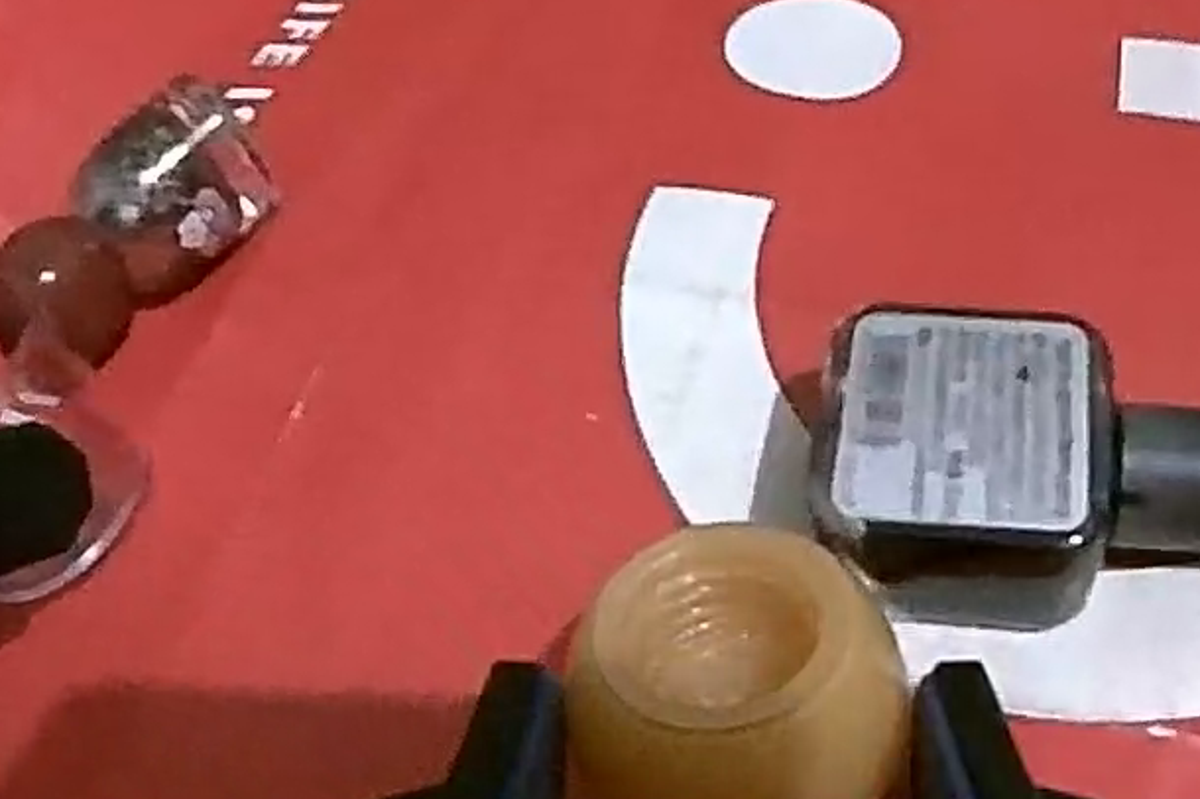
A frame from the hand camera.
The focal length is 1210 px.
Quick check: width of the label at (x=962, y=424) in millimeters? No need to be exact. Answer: 28 millimetres
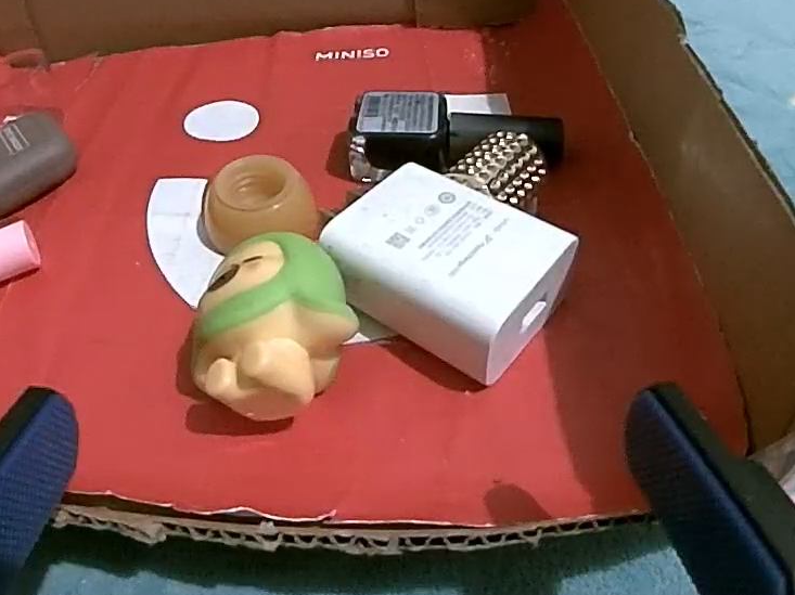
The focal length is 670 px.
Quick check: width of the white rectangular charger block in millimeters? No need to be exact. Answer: 62 millimetres
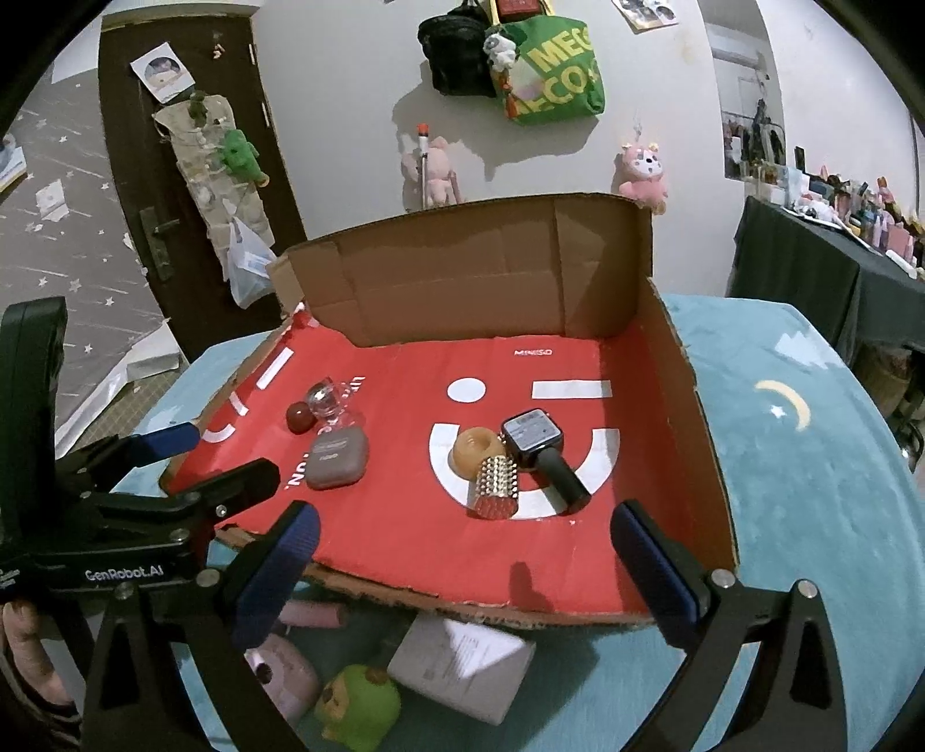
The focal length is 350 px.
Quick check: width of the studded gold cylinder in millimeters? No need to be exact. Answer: 24 millimetres
